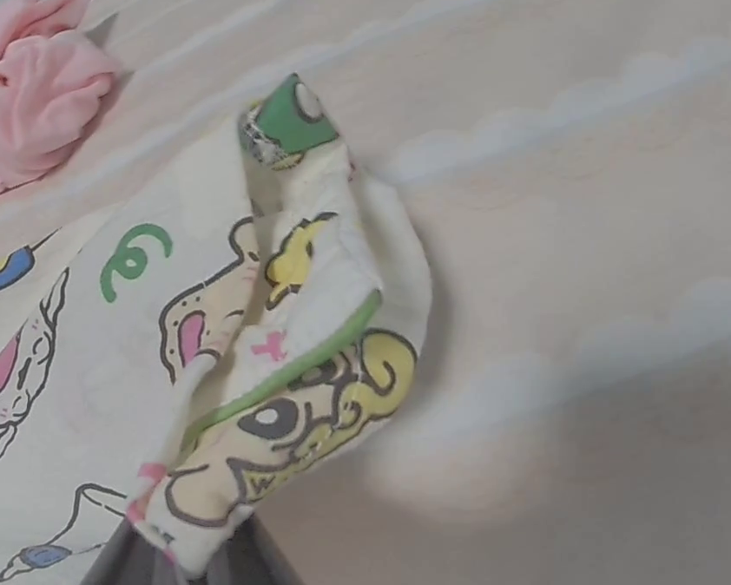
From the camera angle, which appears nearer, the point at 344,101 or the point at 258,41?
the point at 344,101

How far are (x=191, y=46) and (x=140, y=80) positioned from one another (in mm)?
40

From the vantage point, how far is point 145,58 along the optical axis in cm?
24.9

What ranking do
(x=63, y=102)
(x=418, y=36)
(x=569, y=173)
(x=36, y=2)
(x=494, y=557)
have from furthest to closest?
(x=36, y=2), (x=63, y=102), (x=418, y=36), (x=569, y=173), (x=494, y=557)

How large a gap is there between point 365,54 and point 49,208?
7.36 inches

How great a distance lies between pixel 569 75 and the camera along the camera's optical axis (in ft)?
0.508

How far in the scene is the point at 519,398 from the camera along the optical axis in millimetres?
108

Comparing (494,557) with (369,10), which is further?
(369,10)

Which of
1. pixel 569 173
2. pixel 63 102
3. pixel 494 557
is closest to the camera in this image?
pixel 494 557

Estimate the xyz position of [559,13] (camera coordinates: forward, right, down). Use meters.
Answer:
(0.169, 0.087, -0.107)

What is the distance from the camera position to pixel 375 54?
0.184 m

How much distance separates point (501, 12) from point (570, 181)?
0.304 ft

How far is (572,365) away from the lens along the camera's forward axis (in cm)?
10.9

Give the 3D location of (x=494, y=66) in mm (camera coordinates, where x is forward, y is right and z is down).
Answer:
(165, 53, -82)

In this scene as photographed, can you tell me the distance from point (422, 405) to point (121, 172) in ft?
0.595

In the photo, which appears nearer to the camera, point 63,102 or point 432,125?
point 432,125

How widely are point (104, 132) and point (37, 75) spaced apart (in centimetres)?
5.5

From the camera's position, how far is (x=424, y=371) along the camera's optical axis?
0.117 metres

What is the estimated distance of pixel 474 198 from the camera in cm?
14.0

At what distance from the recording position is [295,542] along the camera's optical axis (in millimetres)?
105

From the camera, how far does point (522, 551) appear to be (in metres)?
0.094

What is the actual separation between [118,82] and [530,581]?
31.7cm

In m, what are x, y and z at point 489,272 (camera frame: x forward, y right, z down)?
(0.128, 0.034, -0.005)
